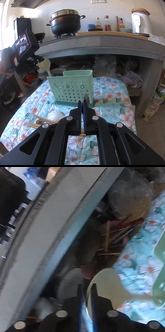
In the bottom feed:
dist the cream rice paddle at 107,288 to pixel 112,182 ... 25.7 cm
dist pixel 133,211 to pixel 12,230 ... 47.4 cm
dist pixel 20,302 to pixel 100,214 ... 61.3 cm
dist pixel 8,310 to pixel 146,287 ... 34.1 cm
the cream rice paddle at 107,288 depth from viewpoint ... 13.2 cm
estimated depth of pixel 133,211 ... 48.4 cm
